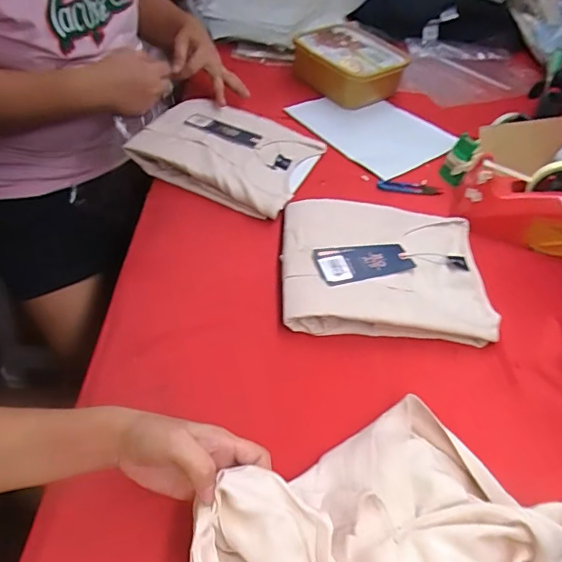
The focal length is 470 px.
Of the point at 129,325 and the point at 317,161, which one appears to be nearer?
the point at 129,325

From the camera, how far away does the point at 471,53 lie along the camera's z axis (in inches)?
42.71

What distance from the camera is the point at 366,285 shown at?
560 mm

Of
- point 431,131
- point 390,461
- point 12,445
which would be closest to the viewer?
point 12,445

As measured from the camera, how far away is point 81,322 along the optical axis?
79.1cm

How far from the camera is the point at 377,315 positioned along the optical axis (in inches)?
21.05

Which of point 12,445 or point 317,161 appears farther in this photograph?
point 317,161

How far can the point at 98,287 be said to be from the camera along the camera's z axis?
0.80 metres

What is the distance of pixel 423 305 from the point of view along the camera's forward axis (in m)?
0.56

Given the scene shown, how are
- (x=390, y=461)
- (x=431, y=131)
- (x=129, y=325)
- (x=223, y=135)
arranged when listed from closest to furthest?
(x=390, y=461)
(x=129, y=325)
(x=223, y=135)
(x=431, y=131)

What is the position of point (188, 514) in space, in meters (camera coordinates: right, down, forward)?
(-0.077, 0.194, 0.388)

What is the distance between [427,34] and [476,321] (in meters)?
0.85

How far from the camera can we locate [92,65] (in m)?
0.68

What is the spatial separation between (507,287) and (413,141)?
0.36 meters

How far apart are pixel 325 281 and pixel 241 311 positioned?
0.10m

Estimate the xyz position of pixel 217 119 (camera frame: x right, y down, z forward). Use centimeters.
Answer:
(-10.3, -26.2, 76.8)

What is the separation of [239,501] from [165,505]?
0.307 feet

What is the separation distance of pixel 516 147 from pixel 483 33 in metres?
0.54

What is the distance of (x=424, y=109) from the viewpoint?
0.97 metres

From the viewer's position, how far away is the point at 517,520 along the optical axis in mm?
343

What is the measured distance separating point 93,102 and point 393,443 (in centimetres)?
64.5

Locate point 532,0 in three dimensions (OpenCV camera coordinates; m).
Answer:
(0.627, -0.701, 1.223)

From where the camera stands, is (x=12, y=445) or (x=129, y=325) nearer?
(x=12, y=445)
